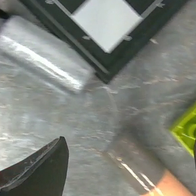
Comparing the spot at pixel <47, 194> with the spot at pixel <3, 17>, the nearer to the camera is the spot at pixel <47, 194>.
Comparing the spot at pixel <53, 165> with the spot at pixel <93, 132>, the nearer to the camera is the spot at pixel <53, 165>.
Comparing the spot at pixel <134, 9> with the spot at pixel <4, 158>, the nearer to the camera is the spot at pixel <134, 9>.
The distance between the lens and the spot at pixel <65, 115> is 9.8 in.
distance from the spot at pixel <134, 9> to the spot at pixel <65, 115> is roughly 4.0 in
